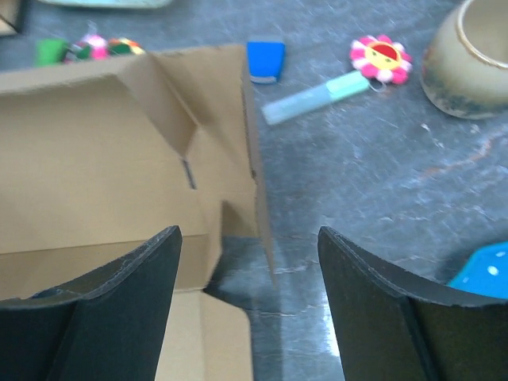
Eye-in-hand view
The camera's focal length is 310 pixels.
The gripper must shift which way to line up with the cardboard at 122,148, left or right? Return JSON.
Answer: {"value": "left"}
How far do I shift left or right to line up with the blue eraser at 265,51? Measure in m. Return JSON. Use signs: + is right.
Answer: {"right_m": 0.018}
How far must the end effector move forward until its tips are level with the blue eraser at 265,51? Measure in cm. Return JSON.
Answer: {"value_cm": 26.2}
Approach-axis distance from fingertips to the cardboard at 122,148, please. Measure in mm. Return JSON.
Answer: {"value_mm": 109}
